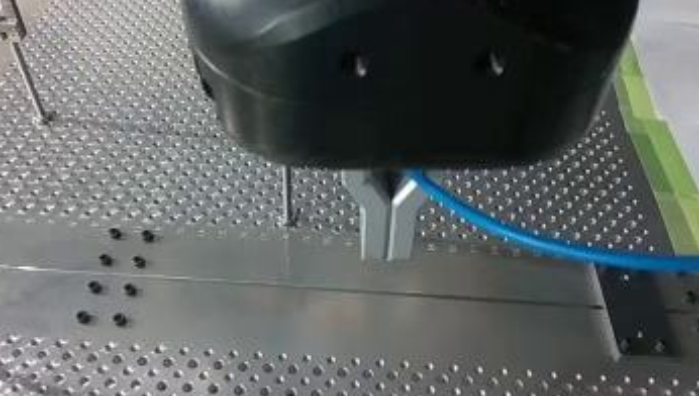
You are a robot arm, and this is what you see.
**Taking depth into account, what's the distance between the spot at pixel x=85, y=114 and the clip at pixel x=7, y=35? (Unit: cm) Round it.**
12 cm

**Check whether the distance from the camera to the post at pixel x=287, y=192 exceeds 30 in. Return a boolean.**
False

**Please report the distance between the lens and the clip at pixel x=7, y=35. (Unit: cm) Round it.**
59 cm

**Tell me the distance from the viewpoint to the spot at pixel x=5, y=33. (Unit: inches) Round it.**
23 in

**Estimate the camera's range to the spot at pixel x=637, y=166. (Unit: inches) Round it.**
27 in

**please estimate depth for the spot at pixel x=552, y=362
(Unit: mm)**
511 mm

